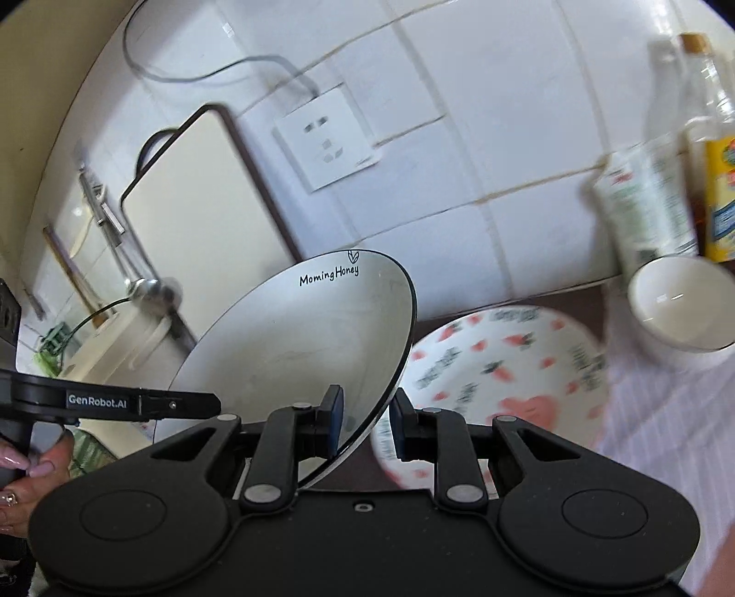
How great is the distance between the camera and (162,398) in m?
0.166

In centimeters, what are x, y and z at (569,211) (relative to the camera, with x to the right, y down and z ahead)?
(21.0, -10.9, 29.0)

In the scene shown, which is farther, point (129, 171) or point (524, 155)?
point (129, 171)

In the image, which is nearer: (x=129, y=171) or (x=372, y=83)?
(x=372, y=83)

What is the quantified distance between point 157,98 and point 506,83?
39.0 centimetres

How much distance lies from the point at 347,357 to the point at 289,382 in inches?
1.53

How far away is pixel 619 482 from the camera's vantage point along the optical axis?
0.163 feet

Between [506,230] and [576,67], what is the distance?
190 mm

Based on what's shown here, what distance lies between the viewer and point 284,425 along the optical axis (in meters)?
0.086

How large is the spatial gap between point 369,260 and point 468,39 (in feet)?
0.730

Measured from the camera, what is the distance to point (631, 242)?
0.249 m

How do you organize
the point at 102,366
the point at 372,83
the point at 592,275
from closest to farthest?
the point at 372,83 < the point at 592,275 < the point at 102,366

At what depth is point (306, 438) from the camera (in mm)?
93

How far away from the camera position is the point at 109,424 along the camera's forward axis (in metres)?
0.370

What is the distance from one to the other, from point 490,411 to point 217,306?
36.9cm

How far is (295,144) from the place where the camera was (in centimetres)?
31.4

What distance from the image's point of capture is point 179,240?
1.311 ft

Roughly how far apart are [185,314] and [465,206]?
422mm

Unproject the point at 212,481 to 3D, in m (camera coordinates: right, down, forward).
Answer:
(-0.033, 0.036, 0.063)

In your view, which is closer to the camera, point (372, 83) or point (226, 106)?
point (372, 83)

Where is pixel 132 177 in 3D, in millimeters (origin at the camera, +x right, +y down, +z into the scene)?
(-331, -202, 377)

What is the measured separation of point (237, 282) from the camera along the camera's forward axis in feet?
1.335

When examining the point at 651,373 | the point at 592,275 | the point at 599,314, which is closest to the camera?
the point at 651,373
